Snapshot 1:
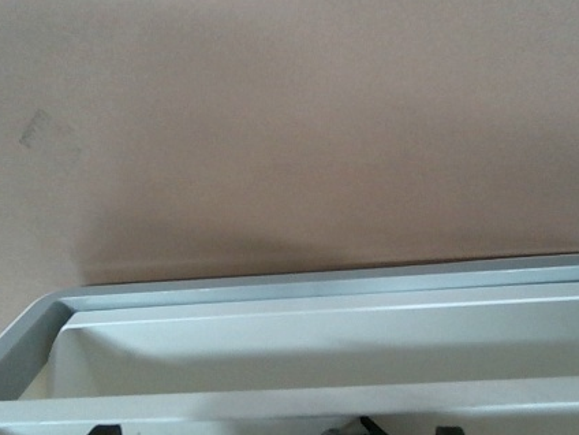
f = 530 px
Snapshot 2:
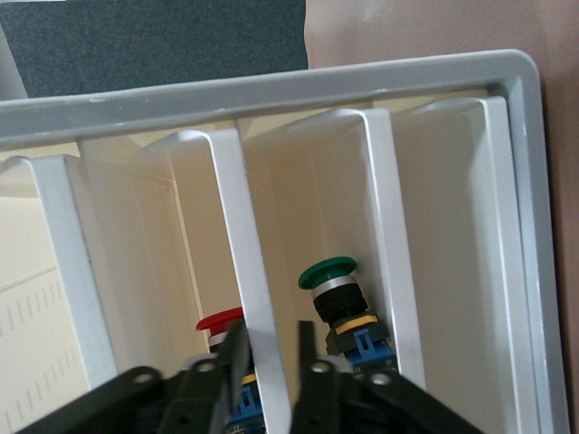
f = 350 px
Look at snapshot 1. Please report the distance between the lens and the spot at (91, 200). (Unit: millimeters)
~248 mm
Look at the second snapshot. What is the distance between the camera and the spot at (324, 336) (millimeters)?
~207 mm
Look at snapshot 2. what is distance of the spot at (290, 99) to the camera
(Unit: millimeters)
~144 mm
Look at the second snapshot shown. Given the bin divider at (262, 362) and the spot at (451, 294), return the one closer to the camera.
The bin divider at (262, 362)
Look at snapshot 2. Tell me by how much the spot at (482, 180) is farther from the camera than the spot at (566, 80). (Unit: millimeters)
~27 mm
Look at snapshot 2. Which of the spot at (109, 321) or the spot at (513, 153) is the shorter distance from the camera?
The spot at (109, 321)
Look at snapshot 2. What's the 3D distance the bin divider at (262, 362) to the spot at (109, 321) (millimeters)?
~66 mm
